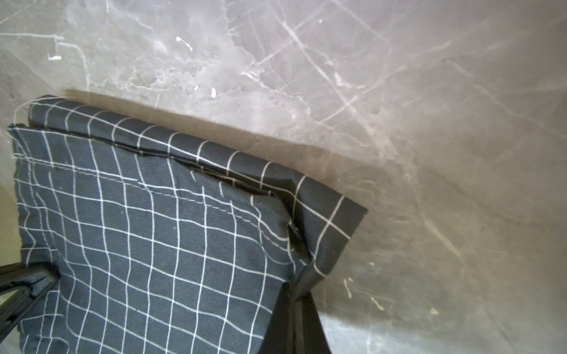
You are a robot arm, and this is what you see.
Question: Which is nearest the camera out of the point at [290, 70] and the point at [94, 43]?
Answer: The point at [290, 70] is closer.

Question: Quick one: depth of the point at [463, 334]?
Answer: The camera is 8.7 centimetres from the point at [463, 334].

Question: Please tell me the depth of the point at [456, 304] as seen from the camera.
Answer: Estimated at 8.7 centimetres.

